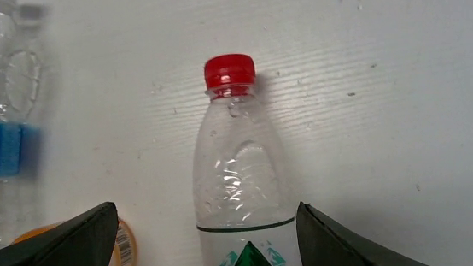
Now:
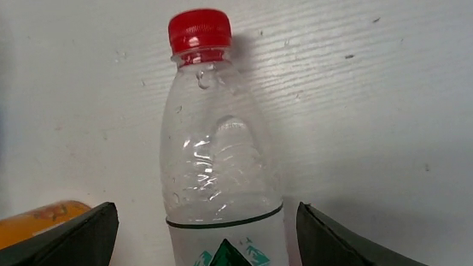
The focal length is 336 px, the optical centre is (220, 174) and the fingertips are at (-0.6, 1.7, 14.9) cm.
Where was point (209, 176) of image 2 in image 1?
[238, 188]
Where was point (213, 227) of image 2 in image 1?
[239, 231]
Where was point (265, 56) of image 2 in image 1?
[281, 92]
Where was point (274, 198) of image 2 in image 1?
[289, 209]
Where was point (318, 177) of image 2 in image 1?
[325, 194]
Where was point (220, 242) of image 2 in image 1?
[245, 244]
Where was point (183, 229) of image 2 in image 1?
[213, 233]
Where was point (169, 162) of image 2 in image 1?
[203, 176]
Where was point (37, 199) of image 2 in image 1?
[71, 211]
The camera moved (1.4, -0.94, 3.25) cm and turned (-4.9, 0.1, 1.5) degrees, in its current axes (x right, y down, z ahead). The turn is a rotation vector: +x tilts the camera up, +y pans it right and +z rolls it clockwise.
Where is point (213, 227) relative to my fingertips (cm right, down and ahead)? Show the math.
Same point in image 1: (239, 231)
Lens distortion: small
With the camera's turn undone = (239, 231) rotated by (4.9, -0.1, -1.5) degrees = (239, 201)
Parallax in x = 239 - 213 = 26 px
Pixels from centre = 239 - 220 = 19 px
Depth = (focal length · move right - pixels from centre · move ahead) / parallax = (336 · 1.4 - 19 · 3.25) / 26 = (470.4 - 61.75) / 26 = 408.65 / 26 = 15.7 cm
Right of the camera = (x - centre x) · depth / focal length = (213 - 220) · 15.7 / 336 = -0.3 cm
Down from the camera = (y - centre y) · depth / focal length = (227 - 174) · 15.7 / 336 = 2.5 cm
From the fingertips = (right, down, depth) - fingertips = (-0.3, 2.5, 15.7) - (-0.6, 1.7, 14.9) = (0.3, 0.8, 0.8) cm
Between the fingers? maybe
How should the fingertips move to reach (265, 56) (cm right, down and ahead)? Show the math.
Same point in image 1: (281, 92)
Lens distortion: small, but the parallax is too slight for a reliable depth
Depth ≈ 19.7 cm
Right of the camera = (x - centre x) · depth / focal length = (265 - 220) · 19.7 / 336 = 2.6 cm
Down from the camera = (y - centre y) · depth / focal length = (56 - 174) · 19.7 / 336 = -6.9 cm
From the fingertips = (right, down, depth) - fingertips = (2.6, -6.9, 19.7) - (-0.6, 1.7, 14.9) = (3.2, -8.6, 4.8) cm
Between the fingers? no
